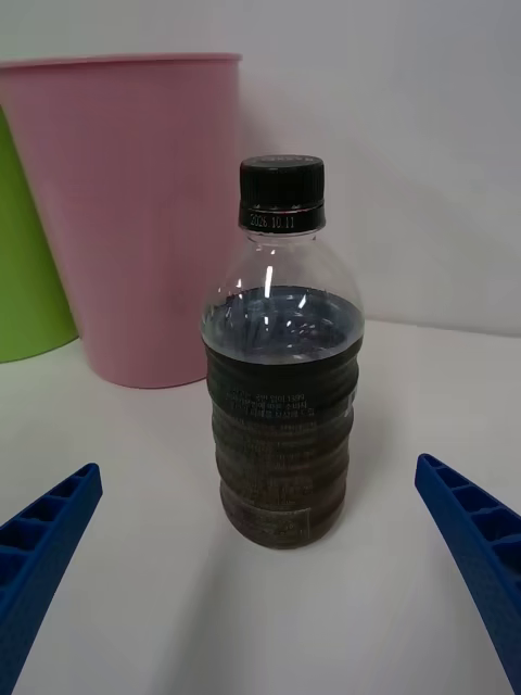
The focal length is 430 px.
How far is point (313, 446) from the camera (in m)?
0.181
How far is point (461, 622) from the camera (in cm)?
18.6
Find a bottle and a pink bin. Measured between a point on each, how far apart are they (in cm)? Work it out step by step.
Bottle: pixel (282, 369), depth ≈ 15.8 cm
Pink bin: pixel (136, 206), depth ≈ 26.5 cm
Gap across the image ≈ 12.9 cm
Depth gap = 26.5 - 15.8 = 10.7 cm
Straight-line distance = √(gap across the image² + depth gap²) = √(12.9² + 10.7²) = 16.8 cm
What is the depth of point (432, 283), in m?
0.392
